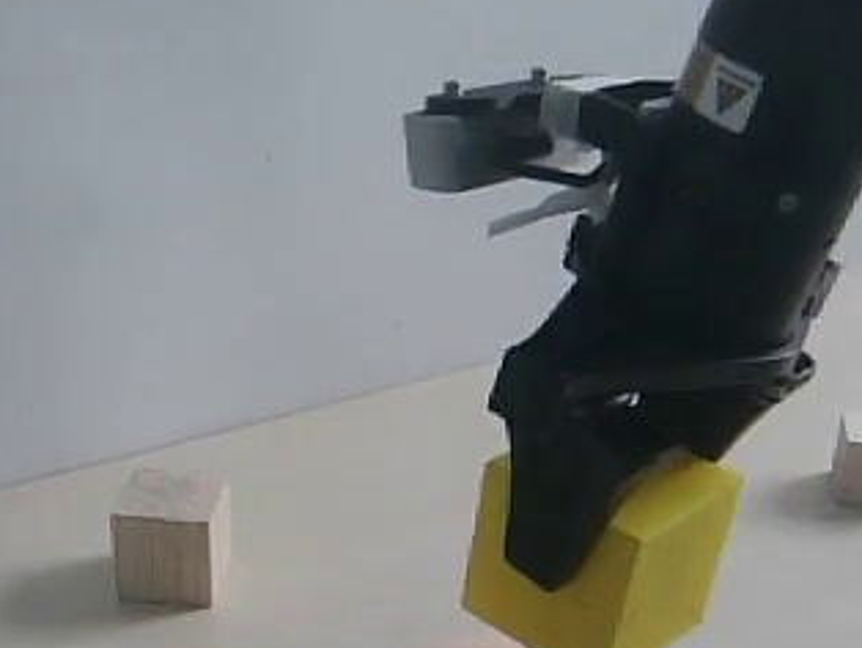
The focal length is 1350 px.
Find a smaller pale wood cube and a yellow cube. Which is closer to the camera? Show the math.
Smaller pale wood cube: at (171, 517), depth ~ 64.9 cm
Yellow cube: at (641, 591), depth ~ 41.9 cm
Compare the depths: 41.9 < 64.9
Answer: yellow cube
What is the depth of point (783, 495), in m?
0.763
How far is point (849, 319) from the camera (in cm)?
98.0
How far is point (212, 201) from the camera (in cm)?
75.9
